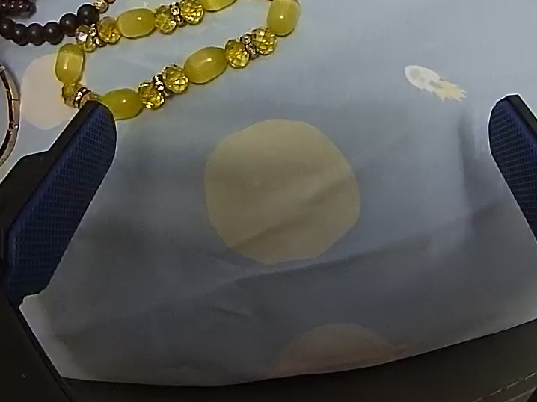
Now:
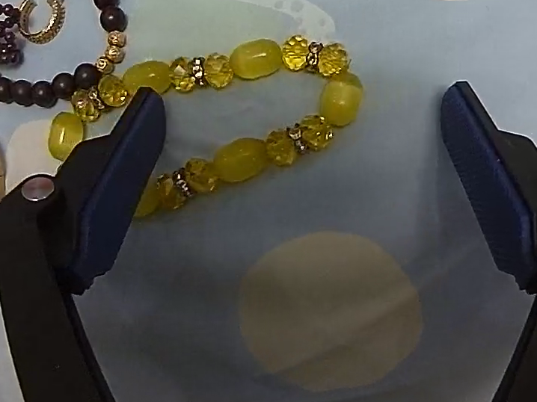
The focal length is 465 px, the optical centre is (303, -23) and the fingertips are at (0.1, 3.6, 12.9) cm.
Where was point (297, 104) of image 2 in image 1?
[249, 21]
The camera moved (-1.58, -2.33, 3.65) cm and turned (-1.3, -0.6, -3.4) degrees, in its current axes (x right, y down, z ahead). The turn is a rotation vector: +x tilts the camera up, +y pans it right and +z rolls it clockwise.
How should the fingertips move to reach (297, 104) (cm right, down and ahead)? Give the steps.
Match in image 1: (249, 21)
Lens distortion: small
Corrected for the turn = (249, 21) rotated by (1.3, 0.6, 3.4) degrees = (252, 7)
Shift in y = 7 − 104 = -97 px
Pixels from centre = 7 − (-23) = 30 px
Depth = (focal length × move down − pixels from centre × move ahead) / shift = (465 × (-2.33) − 30 × 3.65) / (-97) = (-1083.45 − 109.5) / (-97) = -1192.95 / (-97) = 12.3 cm
Right of the camera = (x − centre x) × depth / focal length = (297 − 303) × 12.3 / 465 = -0.2 cm
Down from the camera = (y − centre y) × depth / focal length = (104 − (-23)) × 12.3 / 465 = 3.4 cm
Offset = (right, down, depth) − fingertips = (-0.2, 3.4, 12.3) − (0.1, 3.6, 12.9) = (-0.3, -0.2, -0.6) cm
Between the fingers? yes
